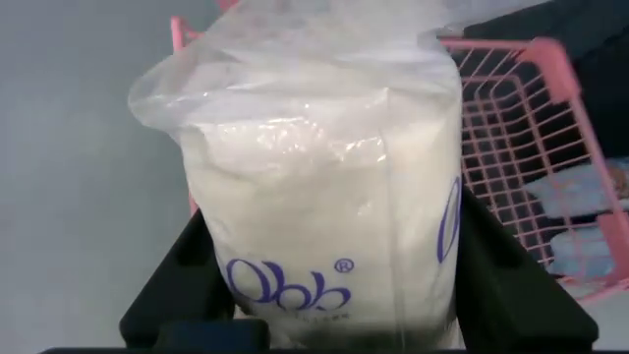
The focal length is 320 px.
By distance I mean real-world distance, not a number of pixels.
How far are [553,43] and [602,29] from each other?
52 millimetres

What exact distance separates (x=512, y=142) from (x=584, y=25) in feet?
0.575

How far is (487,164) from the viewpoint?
511 millimetres

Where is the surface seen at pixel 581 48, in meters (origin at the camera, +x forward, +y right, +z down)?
(0.419, 0.351, -0.173)

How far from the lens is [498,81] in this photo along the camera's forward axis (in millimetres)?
496

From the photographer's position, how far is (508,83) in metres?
0.496

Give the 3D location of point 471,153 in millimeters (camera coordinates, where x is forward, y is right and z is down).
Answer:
(512, 253, -45)

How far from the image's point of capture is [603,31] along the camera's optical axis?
0.391 m

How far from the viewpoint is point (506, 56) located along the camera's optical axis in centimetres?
43.7

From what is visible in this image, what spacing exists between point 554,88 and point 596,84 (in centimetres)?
16.1

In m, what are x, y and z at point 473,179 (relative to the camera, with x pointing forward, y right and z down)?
(0.508, 0.254, -0.005)

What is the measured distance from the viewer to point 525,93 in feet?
1.632

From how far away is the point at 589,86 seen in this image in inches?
20.09

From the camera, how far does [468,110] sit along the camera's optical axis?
0.524m

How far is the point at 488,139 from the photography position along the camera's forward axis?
51.3 cm
